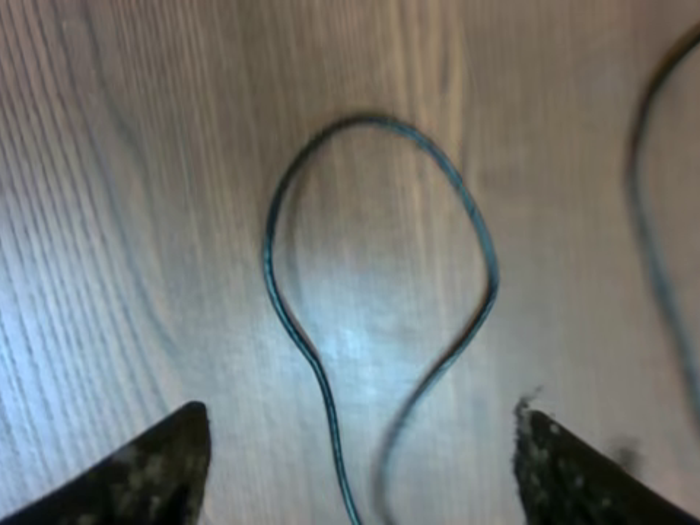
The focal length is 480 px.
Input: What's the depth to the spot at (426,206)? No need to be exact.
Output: Somewhere near 25 centimeters.
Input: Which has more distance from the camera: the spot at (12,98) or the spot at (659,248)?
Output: The spot at (659,248) is further.
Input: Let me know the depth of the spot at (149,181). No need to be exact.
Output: It's roughly 23 centimeters from the lens.
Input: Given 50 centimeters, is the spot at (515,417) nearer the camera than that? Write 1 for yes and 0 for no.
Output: 1
